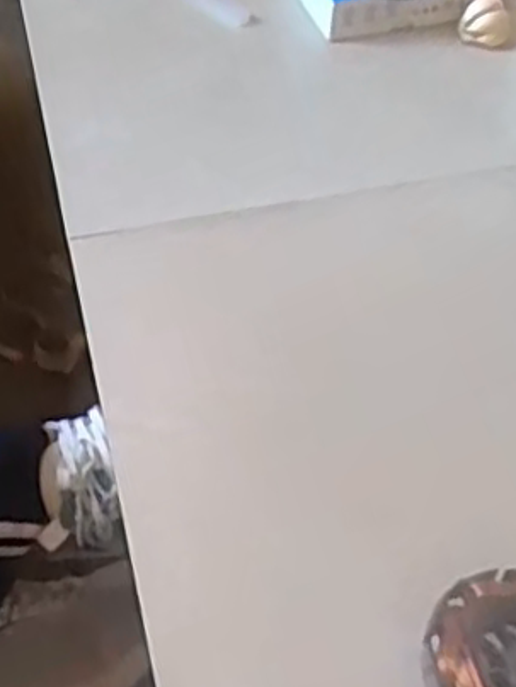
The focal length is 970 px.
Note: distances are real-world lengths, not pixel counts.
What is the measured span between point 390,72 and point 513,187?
141mm

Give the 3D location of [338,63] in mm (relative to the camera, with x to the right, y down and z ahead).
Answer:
(60, -206, 704)

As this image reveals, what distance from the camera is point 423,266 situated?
0.573m

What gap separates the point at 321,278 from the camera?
1.869 feet

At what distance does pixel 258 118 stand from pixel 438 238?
0.558 feet

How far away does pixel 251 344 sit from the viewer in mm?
545

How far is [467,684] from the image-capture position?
410mm

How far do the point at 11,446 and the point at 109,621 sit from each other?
0.199 metres

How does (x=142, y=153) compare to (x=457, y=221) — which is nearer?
(x=457, y=221)

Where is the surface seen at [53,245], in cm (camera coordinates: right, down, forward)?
(-23.5, -11.2, 110.4)

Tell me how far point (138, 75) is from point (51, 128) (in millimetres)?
75

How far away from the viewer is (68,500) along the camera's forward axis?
0.670 metres

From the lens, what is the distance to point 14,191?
1.113m

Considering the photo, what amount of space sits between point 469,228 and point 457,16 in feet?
0.711

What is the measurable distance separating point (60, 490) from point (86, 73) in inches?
11.46

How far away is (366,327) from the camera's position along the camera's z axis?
55.3cm

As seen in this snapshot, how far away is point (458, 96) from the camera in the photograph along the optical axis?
2.238 feet

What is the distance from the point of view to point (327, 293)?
564 millimetres

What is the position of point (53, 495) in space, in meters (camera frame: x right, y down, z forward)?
(-0.137, 0.100, 0.666)
